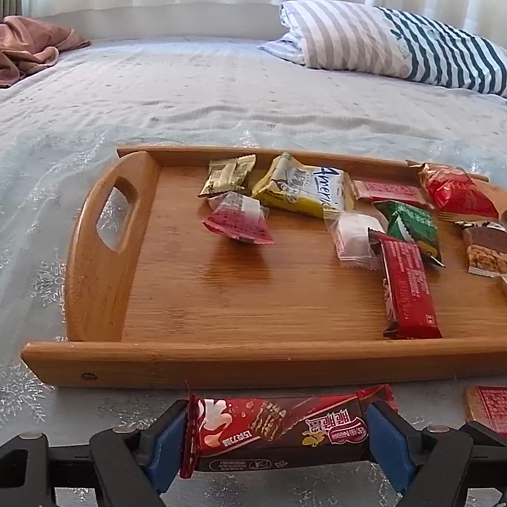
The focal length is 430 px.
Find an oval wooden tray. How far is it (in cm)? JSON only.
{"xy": [173, 308], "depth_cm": 23.0}
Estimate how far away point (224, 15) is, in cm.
131.1
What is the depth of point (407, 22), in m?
1.119
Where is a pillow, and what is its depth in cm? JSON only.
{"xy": [336, 35], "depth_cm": 98.3}
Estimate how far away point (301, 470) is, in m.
0.170
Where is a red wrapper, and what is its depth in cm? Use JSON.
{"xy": [236, 434], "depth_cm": 13.5}
